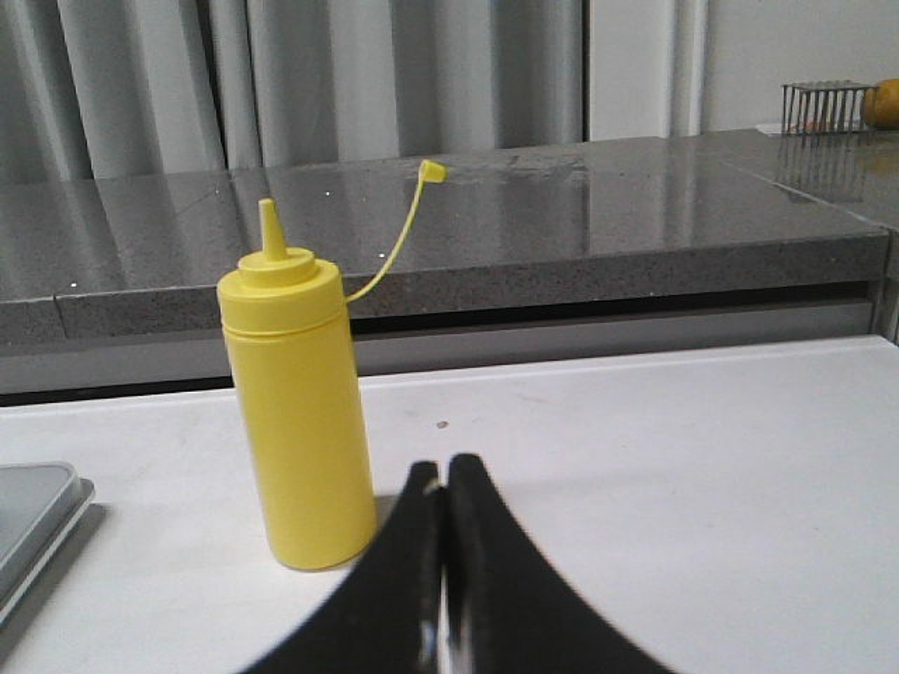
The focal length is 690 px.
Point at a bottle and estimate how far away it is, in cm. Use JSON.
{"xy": [285, 319], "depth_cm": 32.1}
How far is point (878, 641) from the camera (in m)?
0.325
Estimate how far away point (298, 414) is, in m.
0.336
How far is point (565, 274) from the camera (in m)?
0.579
